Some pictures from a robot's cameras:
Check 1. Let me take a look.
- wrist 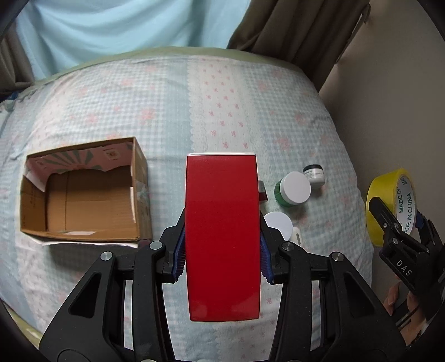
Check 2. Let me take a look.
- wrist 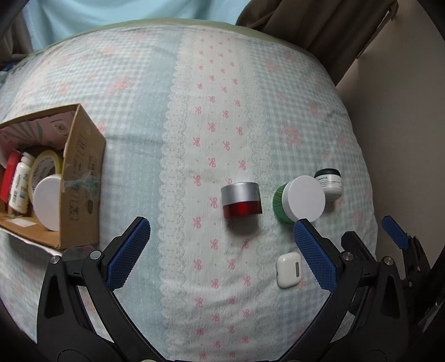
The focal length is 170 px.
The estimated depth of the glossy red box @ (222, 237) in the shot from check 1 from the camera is eighty-four millimetres.
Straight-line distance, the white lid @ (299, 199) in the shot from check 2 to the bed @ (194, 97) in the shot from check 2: two hundred thirty-nine millimetres.
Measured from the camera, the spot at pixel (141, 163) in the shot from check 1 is two hundred eighty-nine millimetres away.
